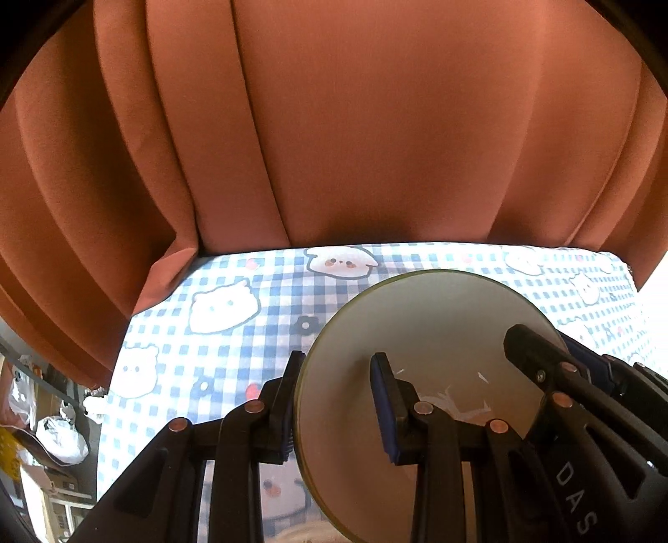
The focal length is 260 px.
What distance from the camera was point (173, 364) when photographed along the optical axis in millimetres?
267

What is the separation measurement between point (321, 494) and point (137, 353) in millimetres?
339

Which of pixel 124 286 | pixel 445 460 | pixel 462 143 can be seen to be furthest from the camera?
pixel 124 286

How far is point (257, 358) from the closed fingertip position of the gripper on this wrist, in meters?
0.179

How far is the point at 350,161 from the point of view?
0.915 feet

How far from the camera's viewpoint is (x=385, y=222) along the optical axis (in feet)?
1.202

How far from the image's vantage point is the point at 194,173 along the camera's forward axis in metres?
0.243

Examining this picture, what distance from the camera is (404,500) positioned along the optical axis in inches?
3.50

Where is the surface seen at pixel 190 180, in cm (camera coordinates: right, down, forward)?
(-17.3, -13.2, 24.7)

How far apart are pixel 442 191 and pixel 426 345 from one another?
273mm

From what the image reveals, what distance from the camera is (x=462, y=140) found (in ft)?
0.826

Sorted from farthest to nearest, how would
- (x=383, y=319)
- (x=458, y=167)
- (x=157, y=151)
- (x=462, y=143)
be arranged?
(x=458, y=167) > (x=462, y=143) > (x=157, y=151) > (x=383, y=319)

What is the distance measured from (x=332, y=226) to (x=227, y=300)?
18.2cm

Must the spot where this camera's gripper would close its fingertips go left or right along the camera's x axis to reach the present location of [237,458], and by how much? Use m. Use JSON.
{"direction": "left", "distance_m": 0.026}

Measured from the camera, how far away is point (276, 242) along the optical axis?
37.6 cm

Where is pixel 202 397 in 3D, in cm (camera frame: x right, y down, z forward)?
(-15.1, 11.9, 24.4)

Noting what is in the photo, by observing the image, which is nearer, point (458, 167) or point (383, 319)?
point (383, 319)

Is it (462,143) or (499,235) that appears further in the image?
(499,235)

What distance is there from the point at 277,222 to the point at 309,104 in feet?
0.563

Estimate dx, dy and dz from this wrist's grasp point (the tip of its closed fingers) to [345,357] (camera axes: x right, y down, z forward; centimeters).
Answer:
(0.4, -0.6, -1.9)

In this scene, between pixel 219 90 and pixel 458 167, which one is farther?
pixel 458 167

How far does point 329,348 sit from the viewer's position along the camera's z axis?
10.5cm

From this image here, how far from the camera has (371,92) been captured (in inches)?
8.16

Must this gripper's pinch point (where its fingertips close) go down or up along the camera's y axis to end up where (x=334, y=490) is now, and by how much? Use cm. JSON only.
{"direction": "down", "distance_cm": 3.8}

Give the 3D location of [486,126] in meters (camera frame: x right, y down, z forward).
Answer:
(0.186, -0.206, 0.231)

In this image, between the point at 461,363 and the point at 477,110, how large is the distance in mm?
287

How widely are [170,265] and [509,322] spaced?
1.252 feet
